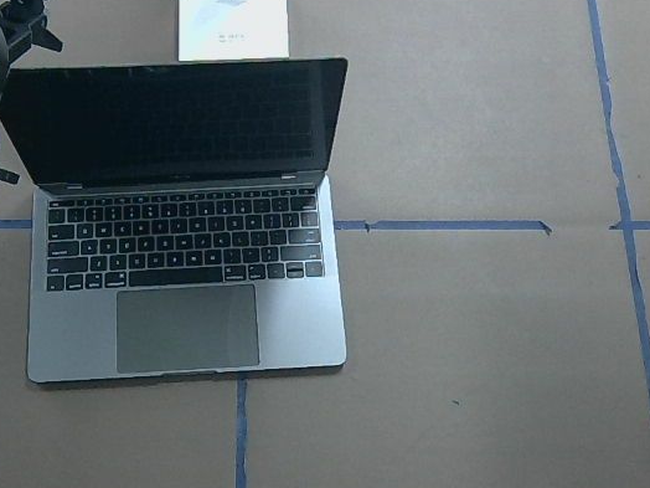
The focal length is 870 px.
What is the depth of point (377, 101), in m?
0.951
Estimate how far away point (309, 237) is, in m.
0.886
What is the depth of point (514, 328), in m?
0.860
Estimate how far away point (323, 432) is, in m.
0.821
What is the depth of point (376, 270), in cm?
87.9
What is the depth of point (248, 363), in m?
0.833
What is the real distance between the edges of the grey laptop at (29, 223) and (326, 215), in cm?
30.3
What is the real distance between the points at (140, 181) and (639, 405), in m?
0.542
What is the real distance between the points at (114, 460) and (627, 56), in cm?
71.6
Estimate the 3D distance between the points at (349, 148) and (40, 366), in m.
0.396
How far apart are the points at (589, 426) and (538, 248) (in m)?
0.189
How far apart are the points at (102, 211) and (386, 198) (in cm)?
29.6
